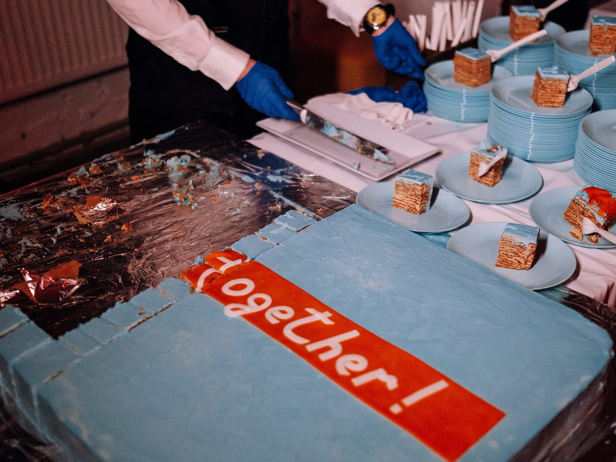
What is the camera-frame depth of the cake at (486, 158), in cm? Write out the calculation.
Edge pixels: (491, 146), (491, 187)
True size parallel to the image plane ≈ 7.4 cm
Size in pixels = 187 - 146 = 41 px
Focal length ≈ 700 px
Depth = focal length · true size / size in pixels = 700 · 7.4 / 41 = 126.3 cm
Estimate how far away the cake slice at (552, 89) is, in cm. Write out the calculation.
Edge pixels: (552, 66), (552, 107)
True size parallel to the image plane ≈ 7.7 cm
Size in pixels = 107 - 66 = 41 px
Depth = focal length · true size / size in pixels = 700 · 7.7 / 41 = 131.5 cm
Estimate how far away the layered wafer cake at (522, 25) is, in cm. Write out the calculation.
Edge pixels: (515, 5), (515, 41)
True size parallel to the image plane ≈ 7.8 cm
Size in pixels = 41 - 5 = 36 px
Depth = focal length · true size / size in pixels = 700 · 7.8 / 36 = 151.7 cm
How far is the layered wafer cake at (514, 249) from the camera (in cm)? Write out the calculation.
Edge pixels: (521, 224), (513, 269)
True size parallel to the image plane ≈ 6.8 cm
Size in pixels = √((521 - 513)² + (269 - 224)²) = 46 px
Depth = focal length · true size / size in pixels = 700 · 6.8 / 46 = 103.5 cm
